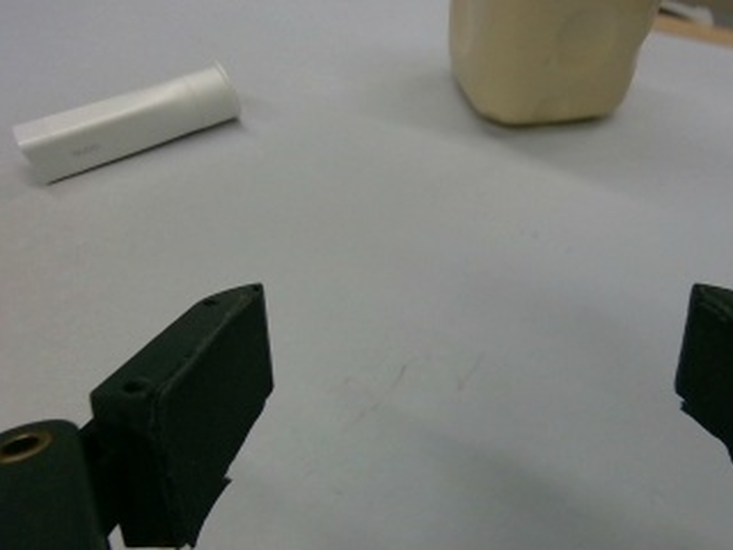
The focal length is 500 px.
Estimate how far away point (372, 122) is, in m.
0.249
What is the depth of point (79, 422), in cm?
13.7
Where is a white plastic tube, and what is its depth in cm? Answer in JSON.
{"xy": [81, 138], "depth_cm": 20.7}
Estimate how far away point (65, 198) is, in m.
0.204
